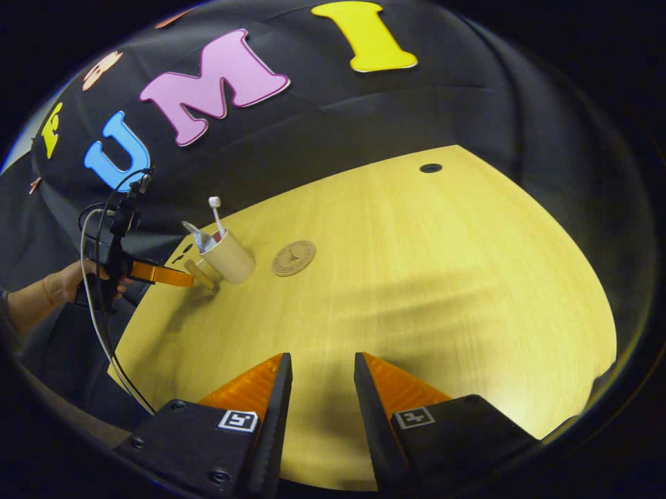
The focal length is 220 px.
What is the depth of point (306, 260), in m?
0.389
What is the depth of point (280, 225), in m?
0.536
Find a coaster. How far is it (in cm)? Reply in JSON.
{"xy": [292, 260], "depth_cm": 40.8}
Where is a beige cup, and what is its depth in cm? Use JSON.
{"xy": [227, 256], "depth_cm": 40.8}
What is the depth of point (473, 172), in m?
0.346
